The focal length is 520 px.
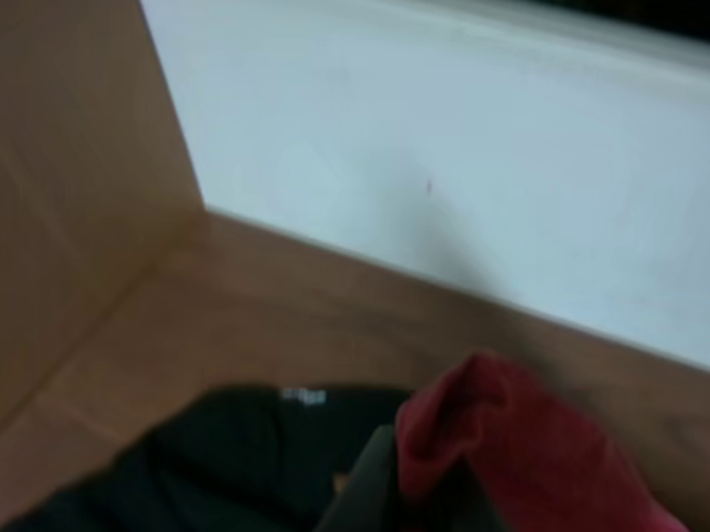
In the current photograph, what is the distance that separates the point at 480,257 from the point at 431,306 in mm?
101

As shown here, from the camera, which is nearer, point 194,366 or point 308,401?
point 308,401

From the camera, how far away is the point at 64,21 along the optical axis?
53.1cm

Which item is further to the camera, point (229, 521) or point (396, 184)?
point (396, 184)

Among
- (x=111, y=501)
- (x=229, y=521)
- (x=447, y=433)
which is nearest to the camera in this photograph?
(x=447, y=433)

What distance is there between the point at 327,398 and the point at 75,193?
0.362 meters

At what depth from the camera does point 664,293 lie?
58.2 centimetres

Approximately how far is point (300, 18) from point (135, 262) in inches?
15.66

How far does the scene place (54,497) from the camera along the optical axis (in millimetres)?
530

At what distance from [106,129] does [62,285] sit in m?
0.188

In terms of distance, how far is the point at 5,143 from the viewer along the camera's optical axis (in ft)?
1.701

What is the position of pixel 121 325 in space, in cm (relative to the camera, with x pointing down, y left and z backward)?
(7.8, 30.0, -70.5)

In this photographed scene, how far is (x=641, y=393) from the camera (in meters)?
0.618

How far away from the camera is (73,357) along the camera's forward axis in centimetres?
67.6

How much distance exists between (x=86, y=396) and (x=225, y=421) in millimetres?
183

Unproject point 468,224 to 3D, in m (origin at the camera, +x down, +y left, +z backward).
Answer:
(-0.053, -0.144, -0.638)

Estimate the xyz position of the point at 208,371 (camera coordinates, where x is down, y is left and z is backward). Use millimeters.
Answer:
(130, 178, -657)

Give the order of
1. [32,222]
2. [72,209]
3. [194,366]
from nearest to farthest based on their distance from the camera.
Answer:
[32,222]
[72,209]
[194,366]

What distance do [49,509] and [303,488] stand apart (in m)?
0.239

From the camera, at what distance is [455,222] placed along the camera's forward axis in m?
0.645

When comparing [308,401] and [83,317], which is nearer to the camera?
[308,401]

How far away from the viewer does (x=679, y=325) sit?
60.5cm

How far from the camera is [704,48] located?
0.424 metres
